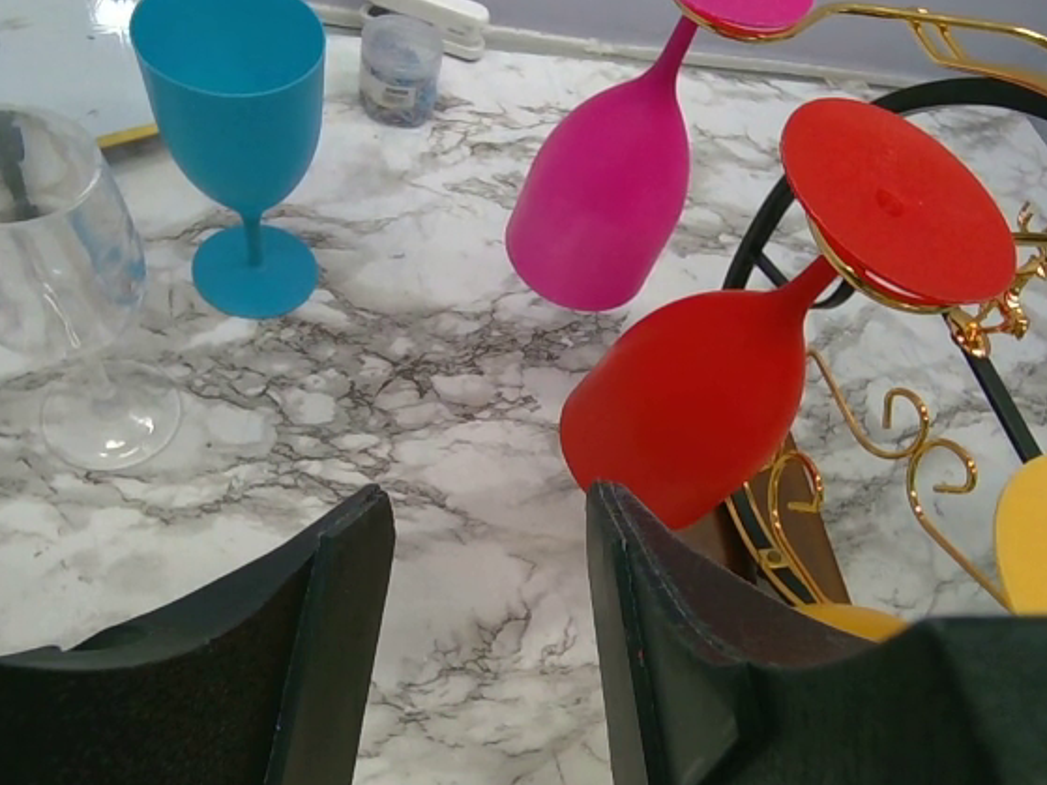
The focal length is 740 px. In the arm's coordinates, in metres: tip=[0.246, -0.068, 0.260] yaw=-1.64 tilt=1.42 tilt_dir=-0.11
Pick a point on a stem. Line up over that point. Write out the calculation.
Stem: pixel (251, 227)
Spot straight below the gripper: (376, 704)
Gap right in the image: about -0.098 m
Gap up in the image: about 0.245 m
Image right, in the arm's axes = (cos(yaw), sin(yaw)) = (cos(-1.64), sin(-1.64)) = (-0.069, -0.998)
Image up, in the arm's axes = (-sin(yaw), cos(yaw)) = (0.998, -0.069)
Move = gap right * image right + gap up * image up = -0.098 * (-0.069, -0.998) + 0.245 * (0.998, -0.069) = (0.251, 0.081) m
New position = tip + move = (0.246, -0.068) + (0.251, 0.081) = (0.497, 0.013) m
Distance to move = sqrt(0.251^2 + 0.081^2) = 0.264 m
Lined up already (within 0.02 m)? 0.264 >= 0.02, so no
